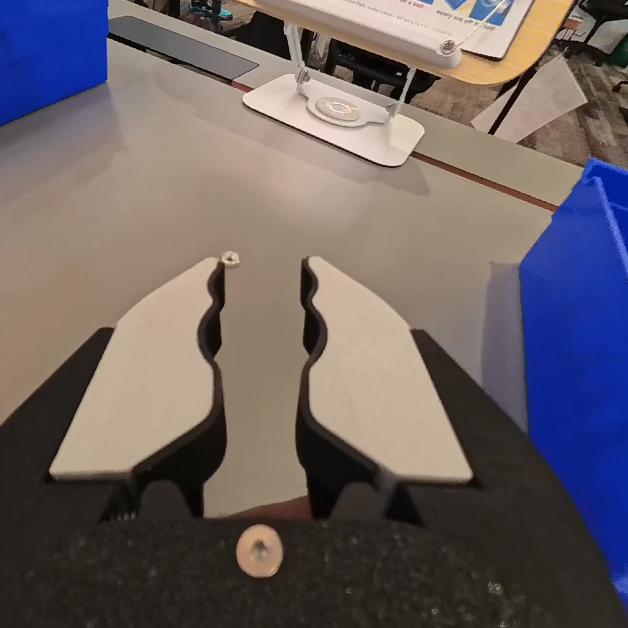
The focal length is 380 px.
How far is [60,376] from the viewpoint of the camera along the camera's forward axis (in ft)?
0.242

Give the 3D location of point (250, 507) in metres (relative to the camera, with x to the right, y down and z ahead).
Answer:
(-0.034, 0.094, 0.191)

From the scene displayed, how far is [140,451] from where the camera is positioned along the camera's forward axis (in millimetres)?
63

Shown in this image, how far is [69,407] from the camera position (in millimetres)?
68

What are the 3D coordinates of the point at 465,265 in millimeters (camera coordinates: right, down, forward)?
(133, -47, 368)

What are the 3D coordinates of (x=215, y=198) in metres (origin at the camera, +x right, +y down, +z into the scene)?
(-0.095, -0.108, 0.331)

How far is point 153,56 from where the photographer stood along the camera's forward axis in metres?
0.492

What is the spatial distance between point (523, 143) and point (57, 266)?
3.122 m

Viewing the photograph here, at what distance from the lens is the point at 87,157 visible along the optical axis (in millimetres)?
318

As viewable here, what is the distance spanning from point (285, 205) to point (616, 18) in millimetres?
6370

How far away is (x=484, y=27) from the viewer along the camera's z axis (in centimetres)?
34.7

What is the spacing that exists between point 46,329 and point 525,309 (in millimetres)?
357

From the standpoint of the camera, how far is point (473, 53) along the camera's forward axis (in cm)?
35.5

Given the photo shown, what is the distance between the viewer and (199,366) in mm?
80

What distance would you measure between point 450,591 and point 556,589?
0.053 ft

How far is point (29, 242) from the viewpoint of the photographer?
0.243 metres
